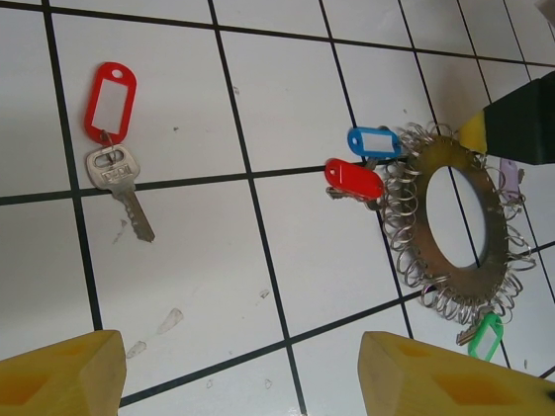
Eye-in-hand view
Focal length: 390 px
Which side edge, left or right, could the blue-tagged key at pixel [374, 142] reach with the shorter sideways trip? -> right
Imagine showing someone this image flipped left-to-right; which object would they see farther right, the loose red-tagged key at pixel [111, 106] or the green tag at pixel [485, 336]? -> the loose red-tagged key
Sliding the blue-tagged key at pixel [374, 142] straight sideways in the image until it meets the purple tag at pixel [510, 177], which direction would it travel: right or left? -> right
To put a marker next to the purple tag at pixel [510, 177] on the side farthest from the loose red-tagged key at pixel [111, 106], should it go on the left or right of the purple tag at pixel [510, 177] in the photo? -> right
